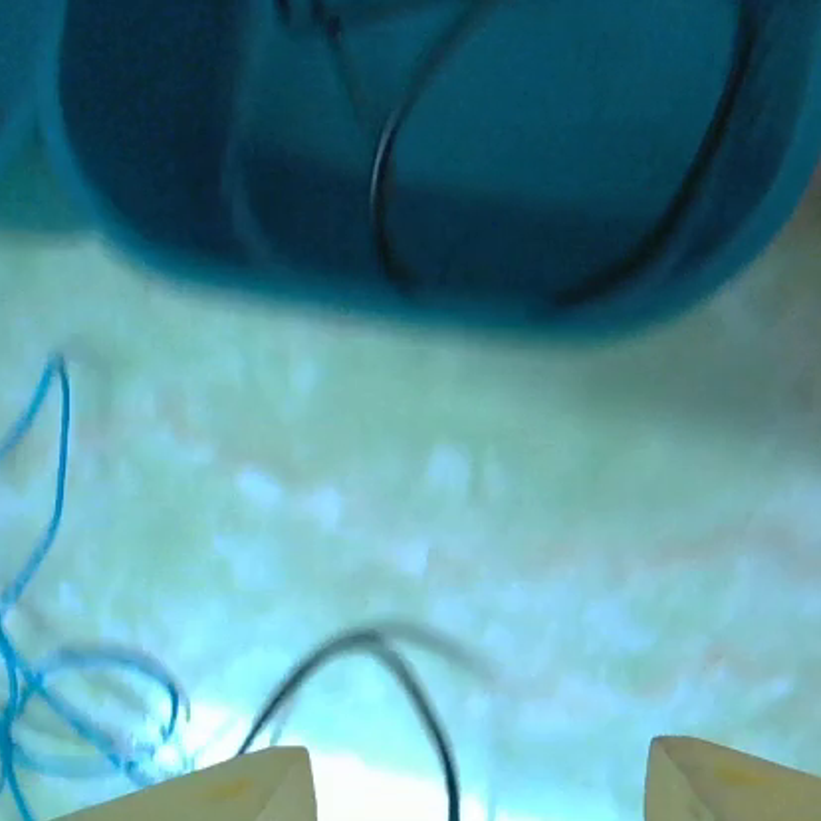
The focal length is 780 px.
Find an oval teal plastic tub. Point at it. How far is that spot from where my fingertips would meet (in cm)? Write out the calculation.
Where the fingertips would meet: pixel (480, 780), depth ≈ 9.3 cm
Oval teal plastic tub: pixel (599, 157), depth ≈ 20.7 cm
Forward = object depth - fingertip depth = 20.7 - 9.3 = 11.4 cm
Right of the fingertips ≈ 3.4 cm
Down from the fingertips ≈ -12.3 cm
Total distance = √(forward² + right² + down²) = √(11.4² + 3.4² + (-12.3)²) = 17.1 cm
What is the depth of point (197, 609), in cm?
23.6
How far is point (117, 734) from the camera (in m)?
0.241
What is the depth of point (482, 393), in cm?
21.9
